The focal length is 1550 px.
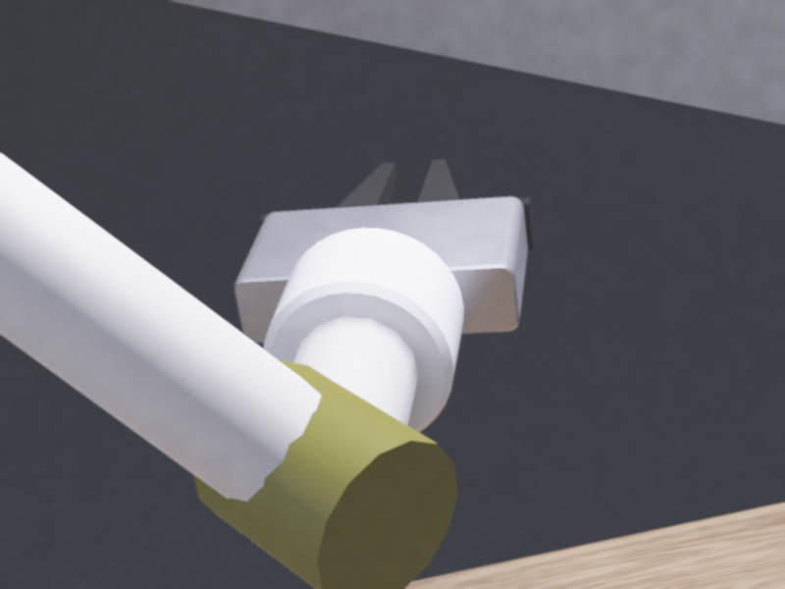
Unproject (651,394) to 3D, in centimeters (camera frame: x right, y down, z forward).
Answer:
(39.9, 15.4, 239.2)

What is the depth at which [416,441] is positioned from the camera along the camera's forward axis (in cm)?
47.4

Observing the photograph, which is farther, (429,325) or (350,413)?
(429,325)

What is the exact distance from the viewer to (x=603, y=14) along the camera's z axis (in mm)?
3705

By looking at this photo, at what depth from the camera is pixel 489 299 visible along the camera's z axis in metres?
0.60

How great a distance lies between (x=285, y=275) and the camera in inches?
23.87

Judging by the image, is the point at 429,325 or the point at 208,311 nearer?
the point at 208,311

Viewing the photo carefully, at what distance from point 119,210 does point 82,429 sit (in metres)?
0.80

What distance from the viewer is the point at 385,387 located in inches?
20.53

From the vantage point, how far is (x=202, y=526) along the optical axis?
1997 millimetres

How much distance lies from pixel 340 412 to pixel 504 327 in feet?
0.44

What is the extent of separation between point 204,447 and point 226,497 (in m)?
0.02

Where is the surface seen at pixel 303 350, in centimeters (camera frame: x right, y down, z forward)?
(-3.1, 2.0, 54.6)

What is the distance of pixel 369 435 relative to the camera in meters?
0.47

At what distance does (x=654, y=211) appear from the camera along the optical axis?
307.0 cm

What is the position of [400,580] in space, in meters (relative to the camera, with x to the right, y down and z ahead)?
(0.003, 0.091, 0.495)

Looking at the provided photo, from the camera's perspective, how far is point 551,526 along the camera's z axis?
2.05 meters

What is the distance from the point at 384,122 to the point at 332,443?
9.866 ft

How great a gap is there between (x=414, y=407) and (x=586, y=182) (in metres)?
2.67

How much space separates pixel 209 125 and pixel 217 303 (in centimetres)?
87.6

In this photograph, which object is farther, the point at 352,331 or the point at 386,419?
the point at 352,331
